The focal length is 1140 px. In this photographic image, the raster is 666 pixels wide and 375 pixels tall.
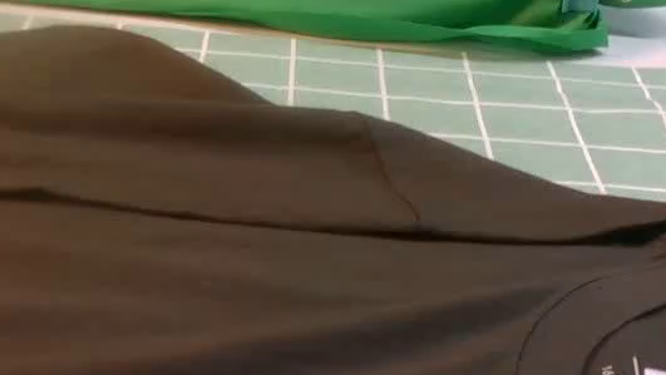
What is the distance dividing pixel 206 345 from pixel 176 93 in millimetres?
184

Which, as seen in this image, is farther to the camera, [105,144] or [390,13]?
[390,13]

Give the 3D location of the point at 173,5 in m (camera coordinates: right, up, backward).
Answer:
(-0.090, 0.103, -0.659)

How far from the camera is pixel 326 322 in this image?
41.0 cm

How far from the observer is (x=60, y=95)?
0.530 meters

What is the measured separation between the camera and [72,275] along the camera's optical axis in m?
0.421

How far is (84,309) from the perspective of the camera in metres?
0.404

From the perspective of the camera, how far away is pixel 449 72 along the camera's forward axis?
2.088 feet

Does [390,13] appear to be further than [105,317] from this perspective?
Yes

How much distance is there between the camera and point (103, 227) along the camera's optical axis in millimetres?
452

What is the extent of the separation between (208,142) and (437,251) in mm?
122

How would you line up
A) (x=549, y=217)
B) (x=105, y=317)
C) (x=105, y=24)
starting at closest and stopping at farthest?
1. (x=105, y=317)
2. (x=549, y=217)
3. (x=105, y=24)

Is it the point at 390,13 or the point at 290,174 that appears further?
the point at 390,13

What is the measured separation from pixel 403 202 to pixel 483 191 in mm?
39

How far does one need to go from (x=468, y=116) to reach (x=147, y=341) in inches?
10.08

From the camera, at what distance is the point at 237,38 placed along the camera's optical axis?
0.650 metres

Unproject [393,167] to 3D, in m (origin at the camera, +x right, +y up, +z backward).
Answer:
(0.027, 0.009, -0.513)

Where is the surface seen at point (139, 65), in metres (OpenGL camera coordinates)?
(-0.093, 0.058, -0.557)

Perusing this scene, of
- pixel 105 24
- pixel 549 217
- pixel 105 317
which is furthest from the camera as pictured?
pixel 105 24

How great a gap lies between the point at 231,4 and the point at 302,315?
29.1 centimetres

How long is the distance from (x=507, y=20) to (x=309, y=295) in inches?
11.55

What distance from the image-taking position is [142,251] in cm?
44.0

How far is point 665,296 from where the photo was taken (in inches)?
17.54
